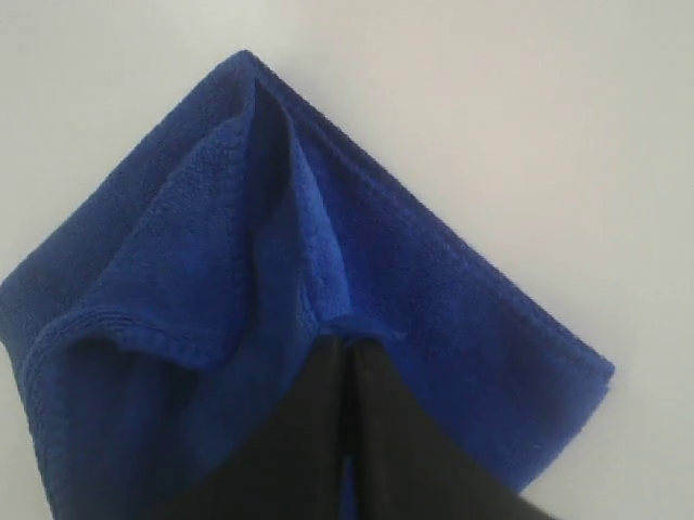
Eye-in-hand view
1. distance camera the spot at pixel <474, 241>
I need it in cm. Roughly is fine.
18 centimetres
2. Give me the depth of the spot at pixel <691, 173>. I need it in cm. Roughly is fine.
16 centimetres
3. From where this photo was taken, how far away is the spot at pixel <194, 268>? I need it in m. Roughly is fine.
0.18 metres
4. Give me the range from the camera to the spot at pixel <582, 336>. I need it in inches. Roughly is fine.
6 inches
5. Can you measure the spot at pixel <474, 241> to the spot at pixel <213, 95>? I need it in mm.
106 millimetres
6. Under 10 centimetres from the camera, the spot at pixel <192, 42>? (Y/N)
N
